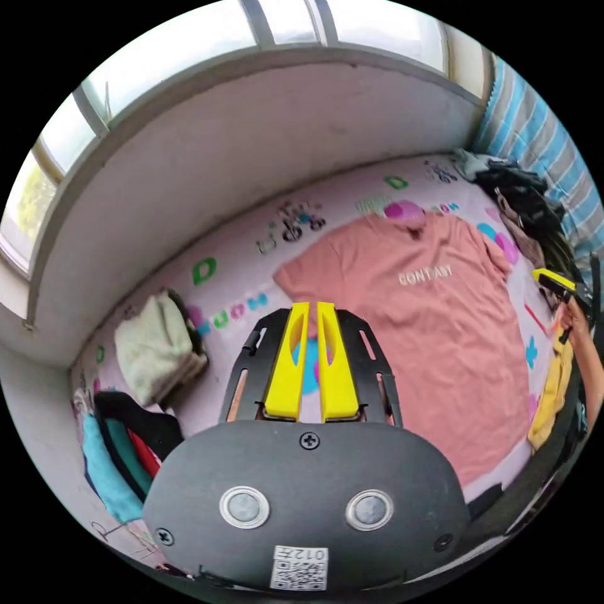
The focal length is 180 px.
How far away from the viewer does point (281, 453) sit?
[A] 4 cm
[B] 10 cm
[C] 6 cm
[D] 14 cm
[A] 4 cm
What's the depth to point (320, 430)?
[A] 2 cm
[B] 5 cm
[C] 10 cm
[D] 22 cm
[B] 5 cm
Depth to point (242, 440), please.
[A] 3 cm
[B] 11 cm
[C] 7 cm
[D] 5 cm
[D] 5 cm
How far away does point (257, 428) sit from the point where this was shot?
[A] 9 cm
[B] 5 cm
[B] 5 cm
If you stretched a string from point (350, 452) straight to point (281, 453), how long would it be?
2 cm
Would you say point (350, 452) lies more than 8 cm from where the camera is?
[A] No
[B] Yes
[A] No
